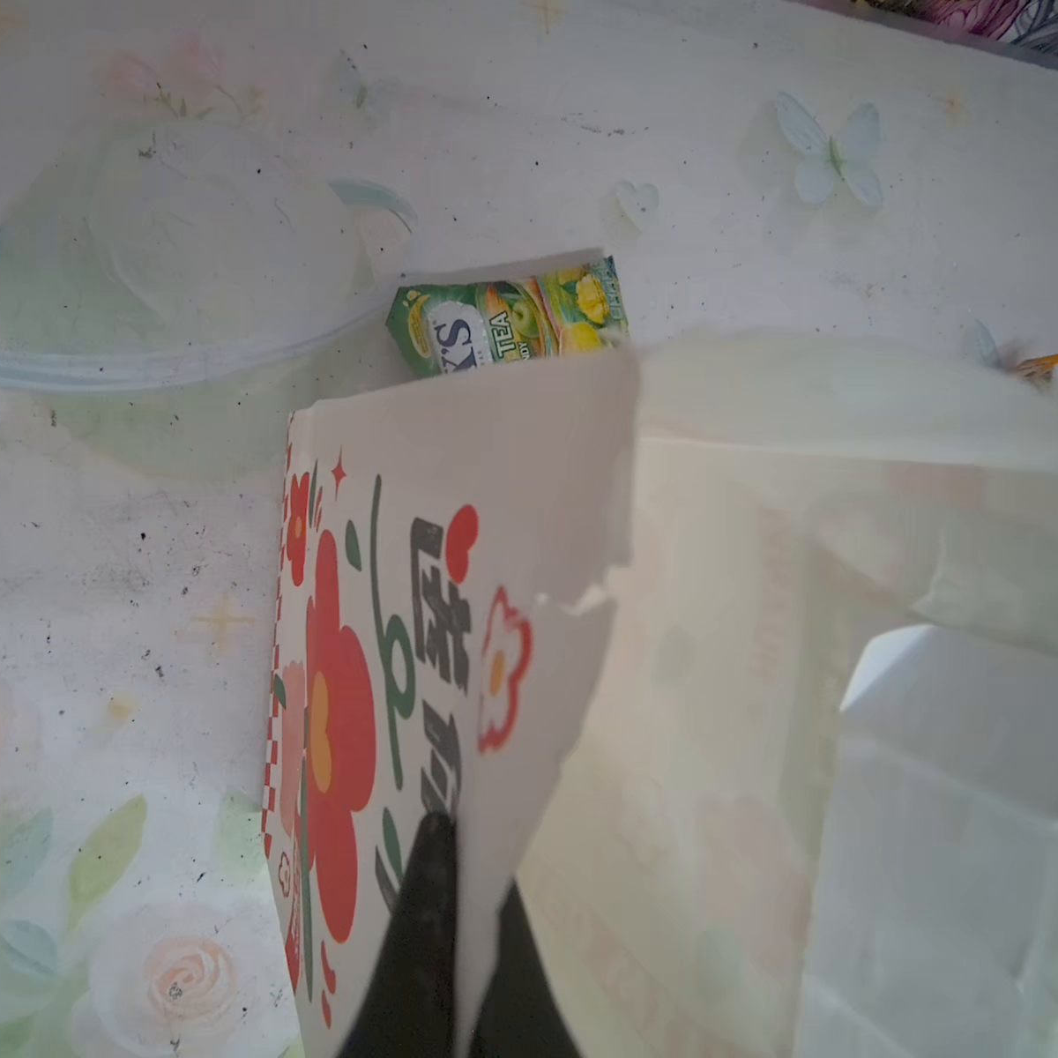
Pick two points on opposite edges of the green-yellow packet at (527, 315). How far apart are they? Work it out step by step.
True size ~ 14.6 cm
Edges: (392, 335), (621, 302)
Apparent size = sqrt((621 - 392)**2 + (335 - 302)**2) = 231 px
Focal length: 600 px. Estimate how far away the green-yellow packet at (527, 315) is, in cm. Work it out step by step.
Depth = focal length * true size / apparent size = 600 * 14.6 / 231 = 37.9 cm
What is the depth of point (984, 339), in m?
0.499
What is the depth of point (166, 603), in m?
0.321
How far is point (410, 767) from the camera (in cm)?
10.7
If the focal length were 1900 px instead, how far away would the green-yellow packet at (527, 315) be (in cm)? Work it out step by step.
Depth = focal length * true size / apparent size = 1900 * 14.6 / 231 = 120.1 cm
